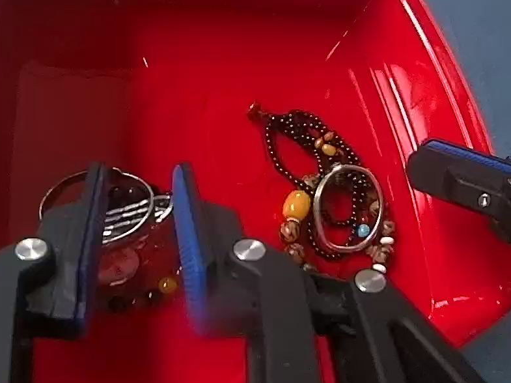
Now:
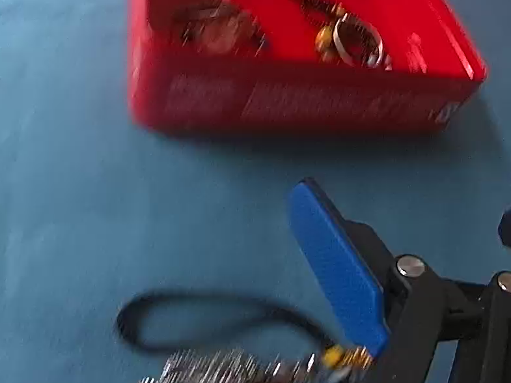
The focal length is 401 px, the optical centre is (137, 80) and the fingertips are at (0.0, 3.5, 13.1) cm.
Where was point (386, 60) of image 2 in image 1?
[385, 227]
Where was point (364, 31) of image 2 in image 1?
[358, 182]
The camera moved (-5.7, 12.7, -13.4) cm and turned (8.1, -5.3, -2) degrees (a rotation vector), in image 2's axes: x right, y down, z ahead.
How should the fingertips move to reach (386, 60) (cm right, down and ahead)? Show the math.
Same point in image 1: (385, 227)
Lens distortion: too large to triangulate
Depth ~ 28.9 cm
Right of the camera ~ 20.8 cm
Down from the camera ~ -1.6 cm
Offset = (right, down, depth) - fingertips = (20.8, -1.6, 28.9) - (0.0, 3.5, 13.1) = (20.8, -5.1, 15.8) cm
Would closing now pinch that exact spot? no
